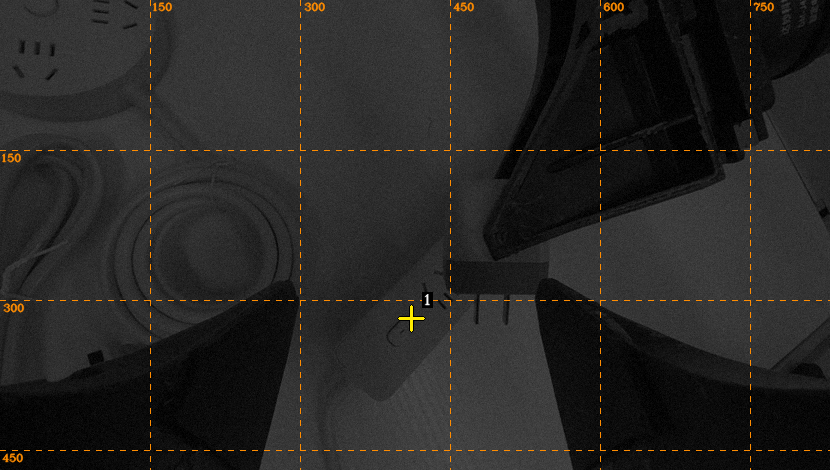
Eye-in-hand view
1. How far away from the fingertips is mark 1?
roughly 10.9 cm
